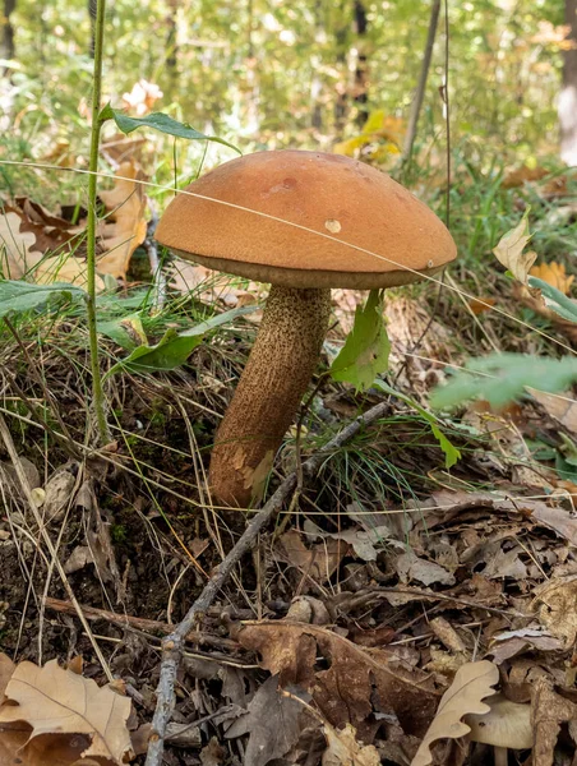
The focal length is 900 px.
Q1. Figure out the length of the mushroom stem seen at 268,392.
A) 1.0cm
B) 9.4cm
C) 4.5cm
D) 2.1cm
A1. B) 9.4cm

Q2. is the mushroom seen at 299,273 over 9.1cm wide
A) No
B) Yes
A2. B) Yes

Q3. Quick check: how far is the mushroom stem seen at 268,392 from the mushroom seen at 299,273?
A) 5.6cm
B) 3.8cm
C) 12.3cm
D) 8.3cm
A3. D) 8.3cm

